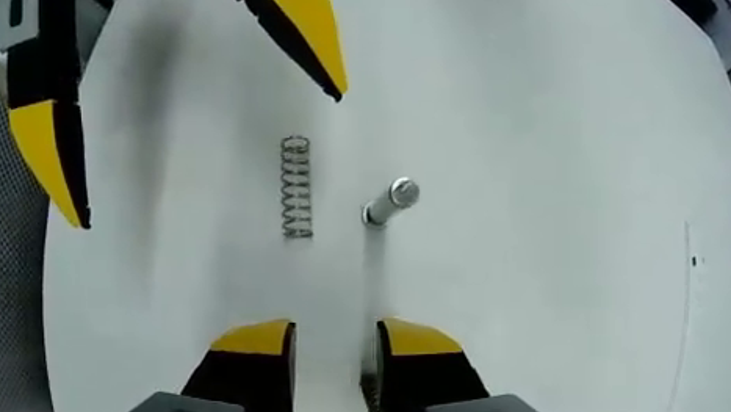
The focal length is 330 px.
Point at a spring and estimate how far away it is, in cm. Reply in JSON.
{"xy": [296, 146], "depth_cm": 18.1}
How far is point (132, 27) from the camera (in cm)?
20.6
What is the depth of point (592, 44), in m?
0.228
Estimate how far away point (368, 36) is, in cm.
20.7
